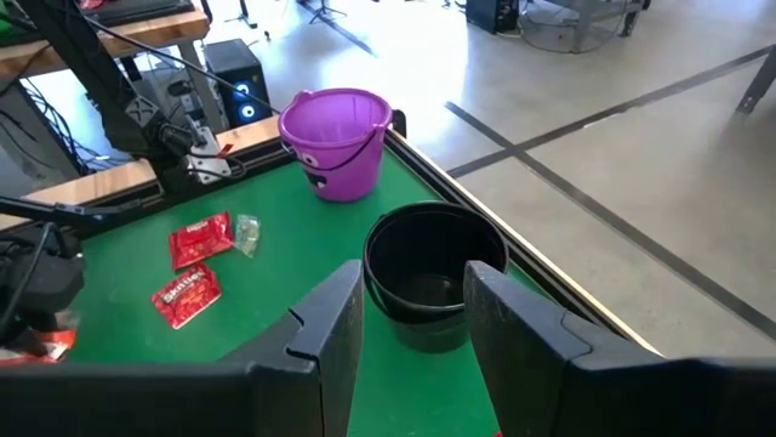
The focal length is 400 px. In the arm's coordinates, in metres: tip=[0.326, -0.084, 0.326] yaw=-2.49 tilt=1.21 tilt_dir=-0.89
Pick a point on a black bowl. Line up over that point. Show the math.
Black bowl: at (431, 273)
Where the gripper would land: below the picture
Offset right in the picture ≈ 0.021 m
Offset up in the picture ≈ 0.265 m
Picture right, in the arm's axes = (cos(yaw), sin(yaw)) = (cos(-2.49), sin(-2.49)) = (-0.795, -0.606)
Picture up, in the arm's axes = (-sin(yaw), cos(yaw)) = (0.606, -0.795)
Move = offset right · picture right + offset up · picture up = 0.021 · (-0.795, -0.606) + 0.265 · (0.606, -0.795) = (0.144, -0.223) m
New position = tip + move = (0.326, -0.084) + (0.144, -0.223) = (0.470, -0.307) m
Distance to move = √(0.144² + (-0.223)²) = 0.265 m
Already lined up (within 0.02 m)? 0.265 ≥ 0.02, so no
